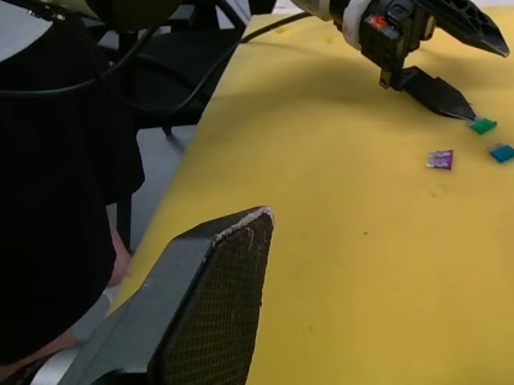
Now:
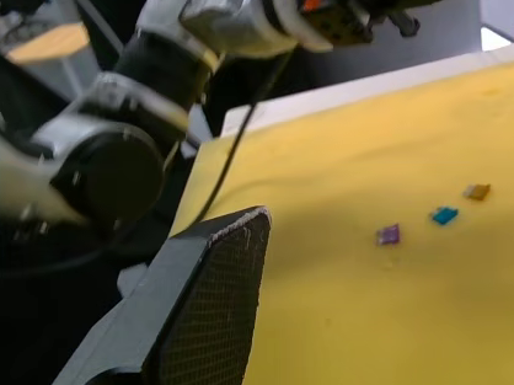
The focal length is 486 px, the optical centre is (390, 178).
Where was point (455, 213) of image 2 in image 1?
out of view
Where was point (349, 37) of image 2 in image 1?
moved
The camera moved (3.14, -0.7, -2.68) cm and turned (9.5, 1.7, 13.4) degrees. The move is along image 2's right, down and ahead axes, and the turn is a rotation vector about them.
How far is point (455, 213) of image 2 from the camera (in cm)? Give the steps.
Same point in image 1: out of view, so can't triangulate
Estimated depth ~ 39.8 cm
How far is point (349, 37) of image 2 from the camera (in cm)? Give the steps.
Same point in image 1: it moved, so can't triangulate
Estimated depth ~ 31.6 cm
